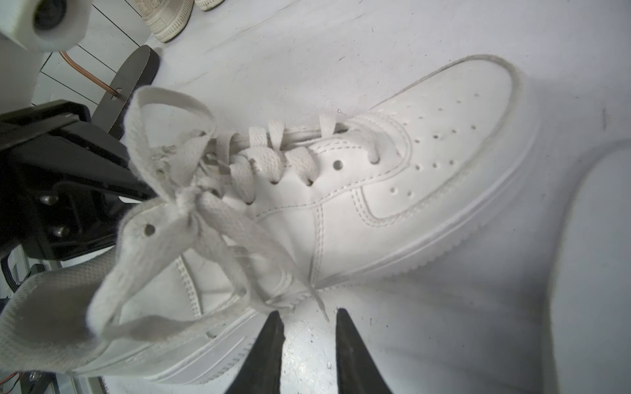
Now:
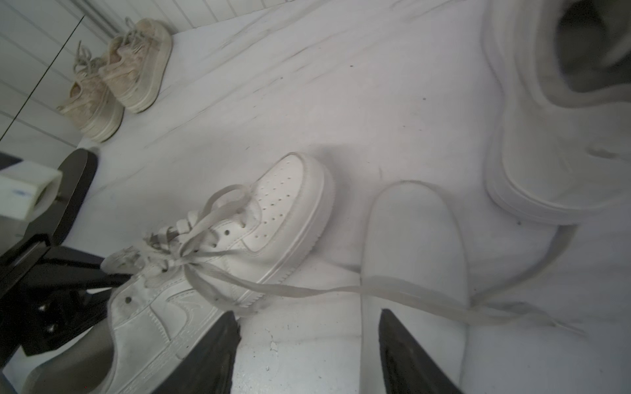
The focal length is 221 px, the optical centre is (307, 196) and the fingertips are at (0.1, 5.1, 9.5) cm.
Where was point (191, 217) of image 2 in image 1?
[273, 127]
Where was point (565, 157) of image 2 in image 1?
out of view
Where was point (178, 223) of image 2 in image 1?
[252, 130]
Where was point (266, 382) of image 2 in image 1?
[324, 382]
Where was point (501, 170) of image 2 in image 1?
out of view
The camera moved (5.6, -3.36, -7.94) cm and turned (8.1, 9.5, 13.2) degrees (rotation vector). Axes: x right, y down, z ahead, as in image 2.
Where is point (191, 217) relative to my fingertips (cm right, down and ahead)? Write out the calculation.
Same point in image 1: (273, 127)
Lens distortion: small
With the camera's turn undone = (273, 127) rotated by (-8.1, -9.5, -13.2) degrees = (224, 171)
Disparity in y = 171 - 217 = -46 px
Pixels from centre = 171 - 196 = -25 px
Depth = (focal length × move down - pixels from centre × move ahead) / disparity = (221 × (-3.36) - (-25) × (-7.94)) / (-46) = (-742.56 - 198.5) / (-46) = -941.06 / (-46) = 20.5 cm
Right of the camera ≈ -10.8 cm
Down from the camera ≈ 1.8 cm
From the fingertips = (right, down, depth) - fingertips = (-10.8, 1.8, 20.5) - (0.1, 5.1, 9.5) = (-10.9, -3.3, 11.0) cm
If I closed now, would that point be between the fingertips? no
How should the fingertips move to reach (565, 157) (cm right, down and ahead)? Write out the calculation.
Same point in image 1: out of view, so can't triangulate
Depth ≈ 12.0 cm
Right of the camera = (x - centre x) × depth / focal length = (565 - 307) × 12.0 / 221 = 14.0 cm
Down from the camera = (y - centre y) × depth / focal length = (157 - 196) × 12.0 / 221 = -2.1 cm
From the fingertips = (right, down, depth) - fingertips = (14.0, -2.1, 12.0) - (0.1, 5.1, 9.5) = (13.9, -7.2, 2.5) cm
If I closed now, would that point be between the fingertips? no
